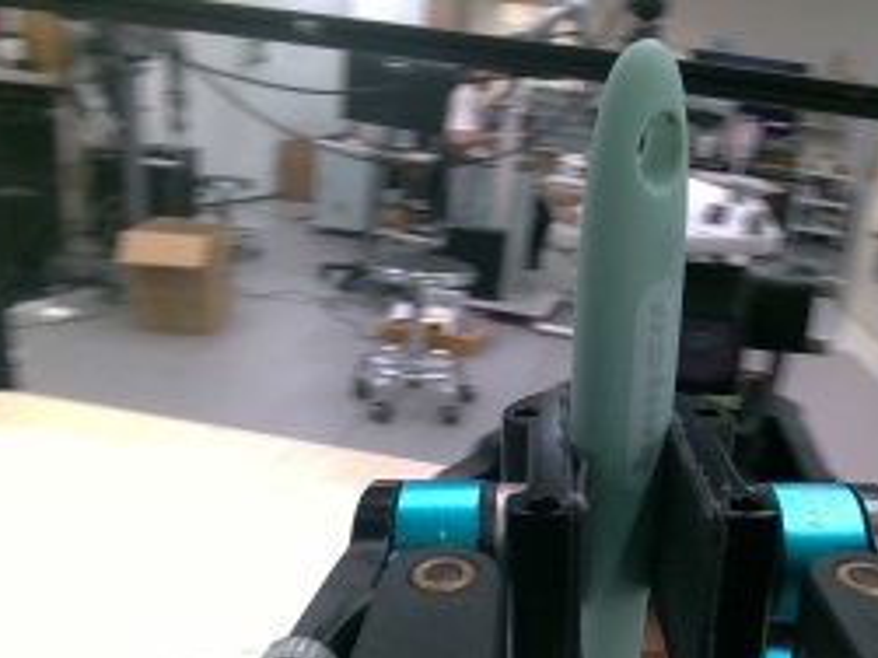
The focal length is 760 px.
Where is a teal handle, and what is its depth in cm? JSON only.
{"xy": [617, 390], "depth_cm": 9.3}
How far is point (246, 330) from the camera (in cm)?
287.2
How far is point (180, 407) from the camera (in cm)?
213.9
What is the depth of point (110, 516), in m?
0.471
